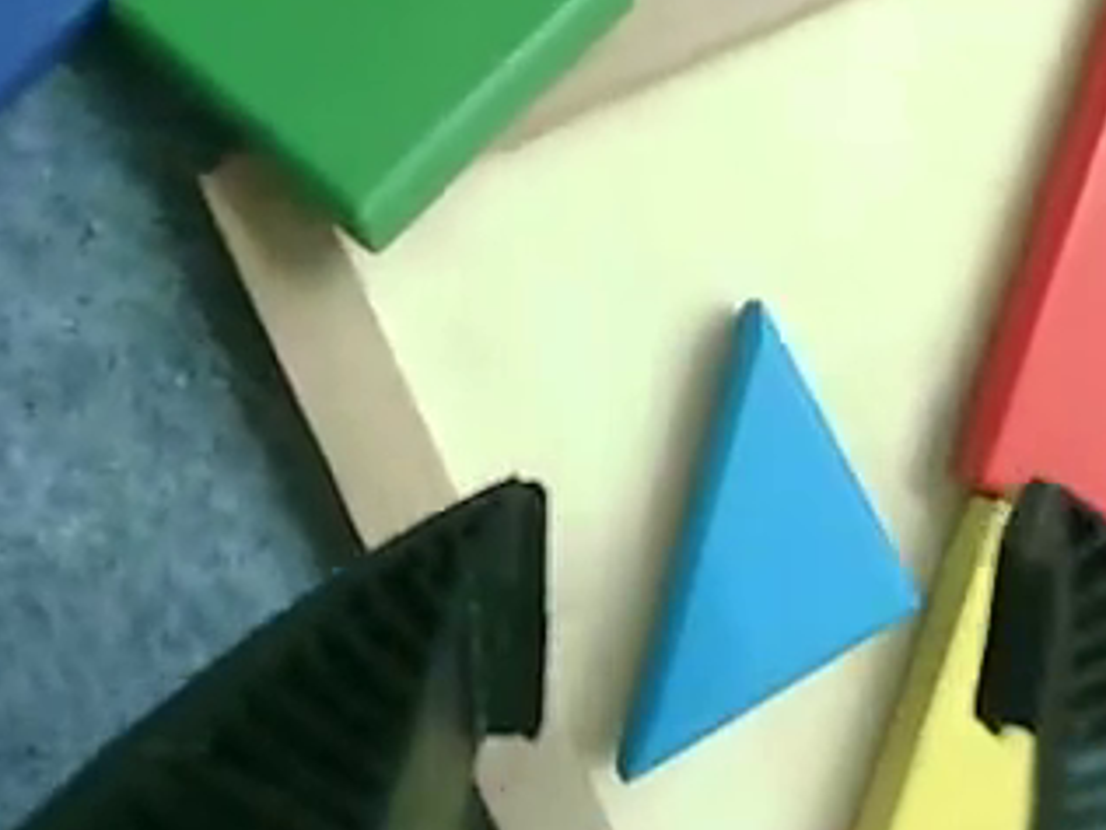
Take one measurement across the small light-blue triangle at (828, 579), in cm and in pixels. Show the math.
Actual span ≈ 2.5 cm
Opposite edges: (678, 537), (914, 603)
Span in the image = sqrt((914 - 678)^2 + (603 - 537)^2) = 245 px
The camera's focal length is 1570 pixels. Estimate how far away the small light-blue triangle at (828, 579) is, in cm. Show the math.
Depth = focal length * actual span / span in the image = 1570 * 2.5 / 245 = 16.0 cm
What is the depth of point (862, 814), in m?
0.162
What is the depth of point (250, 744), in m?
0.094
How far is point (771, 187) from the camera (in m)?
0.163
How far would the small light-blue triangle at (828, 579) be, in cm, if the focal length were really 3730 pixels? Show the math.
Depth = focal length * actual span / span in the image = 3730 * 2.5 / 245 = 38.1 cm
